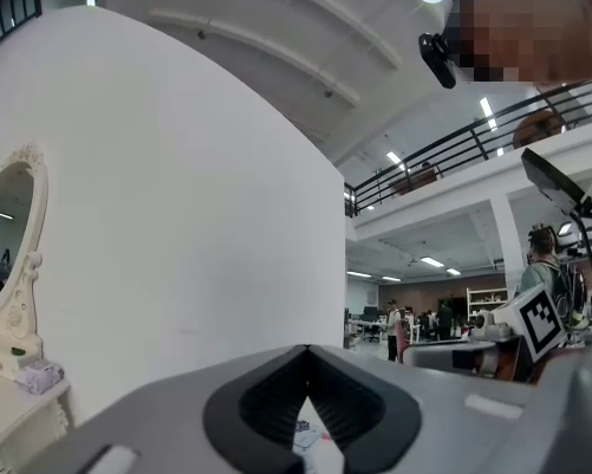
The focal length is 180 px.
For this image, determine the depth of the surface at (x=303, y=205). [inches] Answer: It's roughly 38.4 in from the lens.
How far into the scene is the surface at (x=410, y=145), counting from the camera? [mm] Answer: I'd say 5054 mm.
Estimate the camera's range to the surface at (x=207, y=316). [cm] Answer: About 59.2 cm from the camera.
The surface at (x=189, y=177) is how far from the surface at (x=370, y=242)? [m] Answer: About 3.399 m.
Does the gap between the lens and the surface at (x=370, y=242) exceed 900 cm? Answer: No.
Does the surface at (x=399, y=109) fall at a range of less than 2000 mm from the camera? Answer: No.
